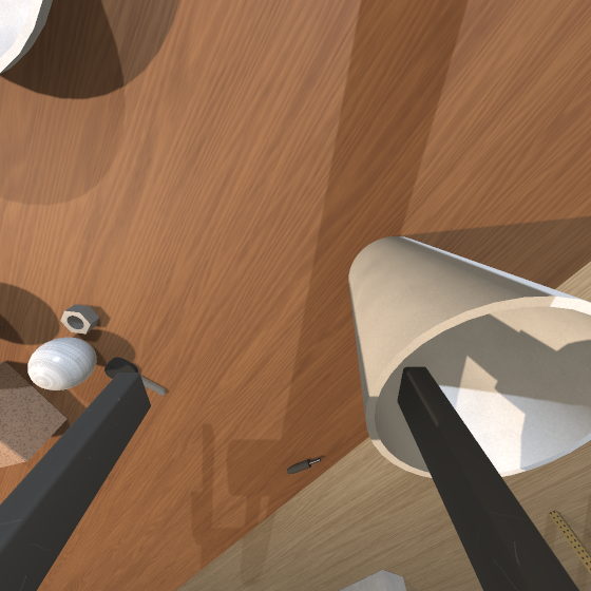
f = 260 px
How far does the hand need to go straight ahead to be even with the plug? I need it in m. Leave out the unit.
0.100
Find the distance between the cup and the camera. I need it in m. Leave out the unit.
0.132
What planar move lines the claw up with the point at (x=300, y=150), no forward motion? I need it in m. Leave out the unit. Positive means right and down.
0.012, -0.087
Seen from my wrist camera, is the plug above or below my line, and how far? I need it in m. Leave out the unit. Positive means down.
0.208
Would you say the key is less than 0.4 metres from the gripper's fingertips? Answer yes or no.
yes
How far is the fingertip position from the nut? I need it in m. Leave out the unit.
0.192
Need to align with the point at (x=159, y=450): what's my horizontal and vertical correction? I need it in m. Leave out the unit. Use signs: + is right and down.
-0.138, 0.196
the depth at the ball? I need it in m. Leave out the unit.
0.186
